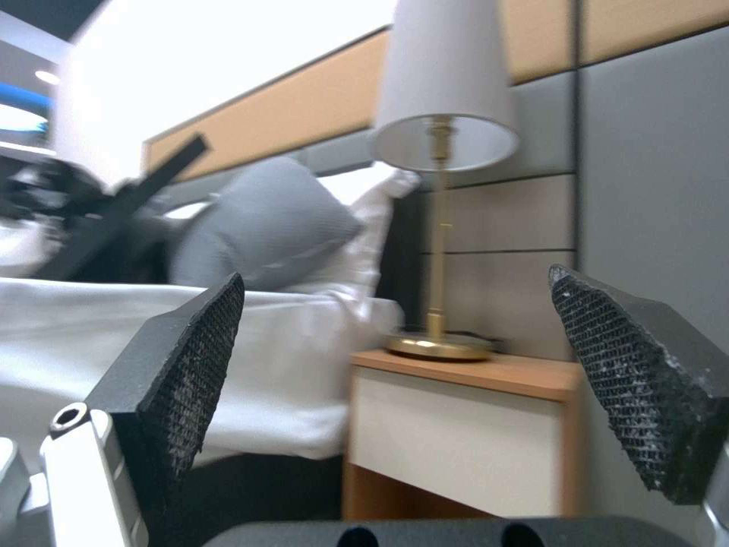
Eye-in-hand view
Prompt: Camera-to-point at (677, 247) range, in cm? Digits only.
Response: 67.1

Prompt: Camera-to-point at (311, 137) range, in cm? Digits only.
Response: 122.6

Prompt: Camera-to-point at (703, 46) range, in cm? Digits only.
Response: 66.7

